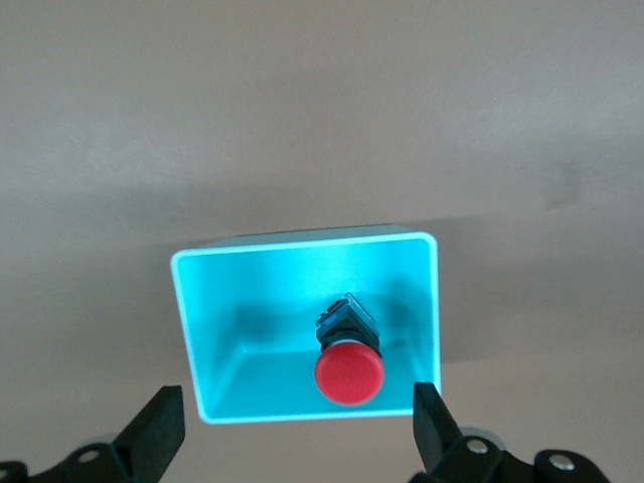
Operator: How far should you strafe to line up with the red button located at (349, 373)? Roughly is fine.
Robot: Right by 24 mm.
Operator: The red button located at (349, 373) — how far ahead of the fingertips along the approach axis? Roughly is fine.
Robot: 49 mm.
